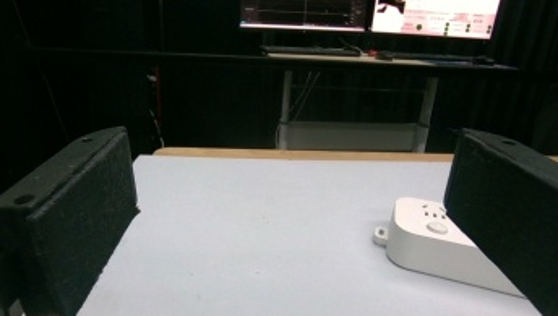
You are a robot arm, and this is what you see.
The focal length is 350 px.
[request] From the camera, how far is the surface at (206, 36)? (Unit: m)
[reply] 2.03
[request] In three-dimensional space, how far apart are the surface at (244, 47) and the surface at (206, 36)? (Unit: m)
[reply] 0.23
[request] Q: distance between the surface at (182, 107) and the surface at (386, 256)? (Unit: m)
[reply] 2.03
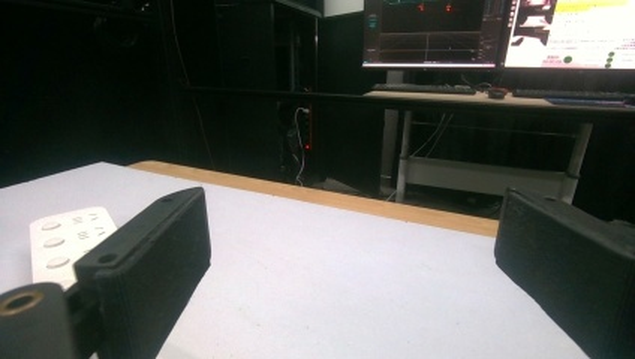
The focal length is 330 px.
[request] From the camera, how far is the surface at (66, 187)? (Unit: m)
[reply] 0.53
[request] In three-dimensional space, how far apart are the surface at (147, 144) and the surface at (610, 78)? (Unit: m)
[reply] 2.17
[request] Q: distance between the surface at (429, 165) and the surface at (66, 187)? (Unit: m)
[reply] 1.69
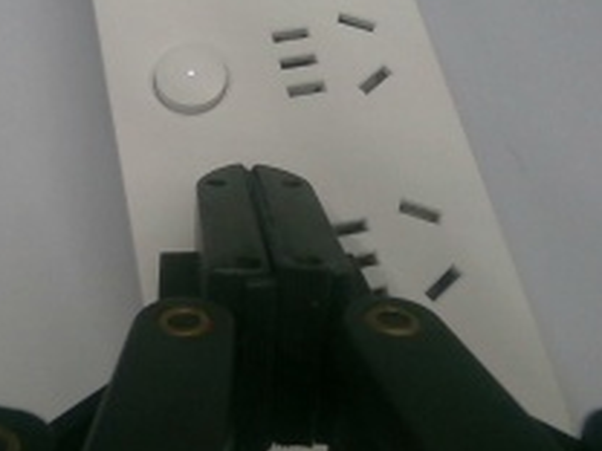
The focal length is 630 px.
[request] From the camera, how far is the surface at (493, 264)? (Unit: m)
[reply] 0.13
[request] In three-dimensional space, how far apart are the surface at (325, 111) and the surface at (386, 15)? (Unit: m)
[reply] 0.03
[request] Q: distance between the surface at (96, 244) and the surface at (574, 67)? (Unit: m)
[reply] 0.14
